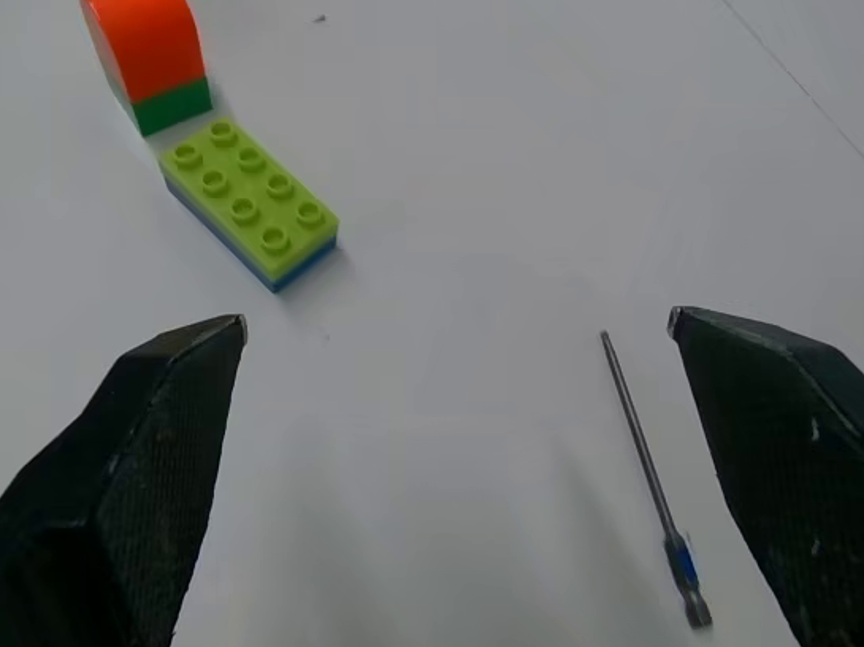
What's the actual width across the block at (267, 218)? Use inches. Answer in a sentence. A gripper closing on the block at (267, 218) needs an opening of about 1.3 in.
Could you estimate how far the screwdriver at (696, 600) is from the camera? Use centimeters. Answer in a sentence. The distance from the camera to the screwdriver at (696, 600) is 18.9 cm.
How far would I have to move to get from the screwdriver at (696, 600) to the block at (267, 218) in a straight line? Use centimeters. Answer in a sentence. Measured in 3D, the distance from the screwdriver at (696, 600) to the block at (267, 218) is 18.4 cm.
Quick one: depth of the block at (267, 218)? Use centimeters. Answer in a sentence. The distance between the lens and the block at (267, 218) is 21.9 cm.
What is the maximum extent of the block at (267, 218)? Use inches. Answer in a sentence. The longest side of the block at (267, 218) is approximately 2.5 in.
